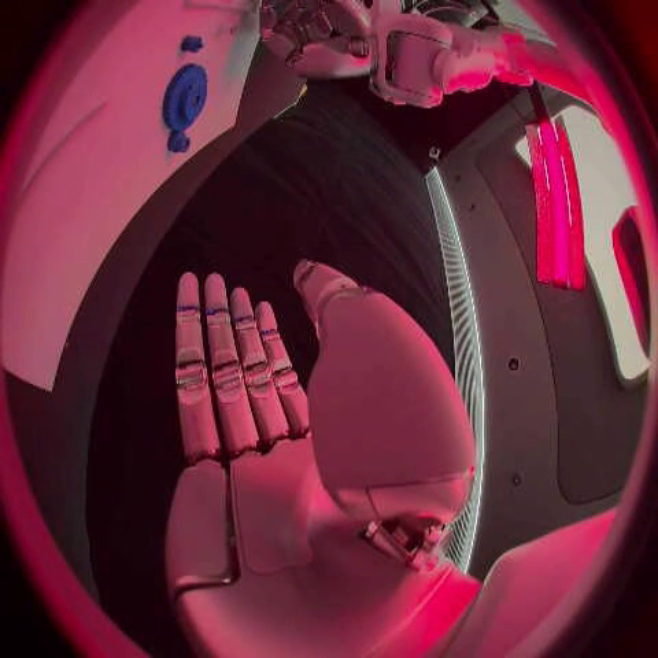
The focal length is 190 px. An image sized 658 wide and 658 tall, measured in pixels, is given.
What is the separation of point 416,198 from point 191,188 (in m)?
2.030

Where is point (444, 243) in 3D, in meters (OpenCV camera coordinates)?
(1.259, -0.709, 1.606)

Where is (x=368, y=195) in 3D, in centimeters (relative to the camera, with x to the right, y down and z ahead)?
(30.0, -72.4, 111.4)

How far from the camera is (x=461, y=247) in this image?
154.2 centimetres

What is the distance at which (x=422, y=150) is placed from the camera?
1.886 meters

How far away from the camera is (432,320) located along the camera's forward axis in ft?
4.001

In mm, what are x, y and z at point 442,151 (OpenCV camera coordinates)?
(1637, -1964, 1794)

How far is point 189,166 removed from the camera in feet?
0.661

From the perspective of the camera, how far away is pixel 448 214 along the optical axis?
1.705 metres

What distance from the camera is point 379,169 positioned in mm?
1311

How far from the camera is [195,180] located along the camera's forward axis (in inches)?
9.28

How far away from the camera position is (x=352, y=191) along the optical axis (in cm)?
103.2

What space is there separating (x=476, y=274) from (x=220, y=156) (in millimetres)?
1970

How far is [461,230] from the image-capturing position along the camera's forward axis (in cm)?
156.7
